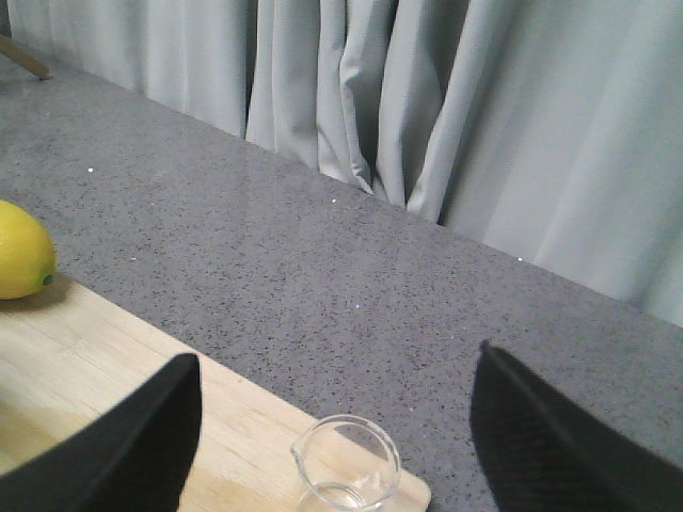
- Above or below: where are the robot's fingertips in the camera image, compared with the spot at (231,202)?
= below
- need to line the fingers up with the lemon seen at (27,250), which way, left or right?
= left
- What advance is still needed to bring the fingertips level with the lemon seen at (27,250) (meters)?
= 0.231
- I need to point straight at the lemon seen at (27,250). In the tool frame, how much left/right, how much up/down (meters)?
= left 0.208 and down 0.055
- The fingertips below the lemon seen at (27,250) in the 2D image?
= yes
